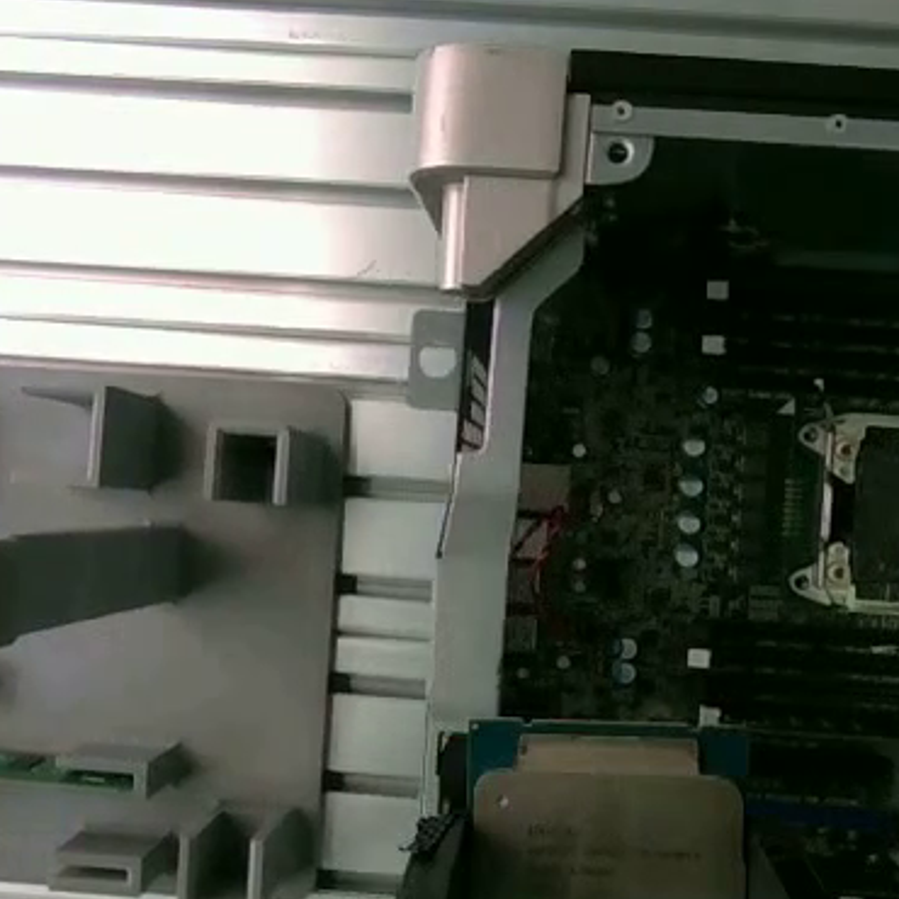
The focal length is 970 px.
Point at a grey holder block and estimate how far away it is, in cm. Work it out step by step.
Pixel: (95, 863)
Opposite edges: (111, 895), (115, 832)
Size in the image = √((115 - 111)² + (895 - 832)²) = 63 px
Actual size ≈ 2.3 cm
Depth = focal length · actual size / size in the image = 970 · 2.3 / 63 = 35.4 cm
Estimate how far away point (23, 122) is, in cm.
40.1
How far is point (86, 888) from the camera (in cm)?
36.1
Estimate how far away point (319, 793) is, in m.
0.384
